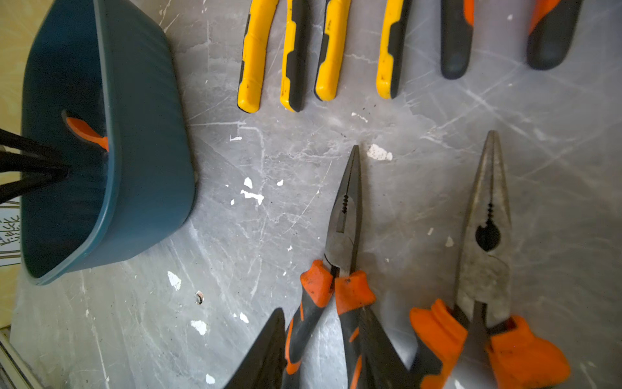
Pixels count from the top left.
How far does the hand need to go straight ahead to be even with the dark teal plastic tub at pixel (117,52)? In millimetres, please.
approx. 117 millimetres
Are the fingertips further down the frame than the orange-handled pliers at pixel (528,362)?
no
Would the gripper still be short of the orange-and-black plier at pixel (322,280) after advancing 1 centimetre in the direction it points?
yes
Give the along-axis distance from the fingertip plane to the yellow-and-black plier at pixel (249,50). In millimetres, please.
approx. 127 millimetres
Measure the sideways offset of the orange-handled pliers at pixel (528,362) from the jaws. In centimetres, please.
right 7.6 centimetres
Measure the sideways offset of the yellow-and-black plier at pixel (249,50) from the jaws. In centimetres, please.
left 5.2 centimetres
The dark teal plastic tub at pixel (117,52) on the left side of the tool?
yes
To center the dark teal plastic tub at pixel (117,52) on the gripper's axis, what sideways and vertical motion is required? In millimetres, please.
left 143 millimetres, up 104 millimetres
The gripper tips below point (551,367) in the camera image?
no
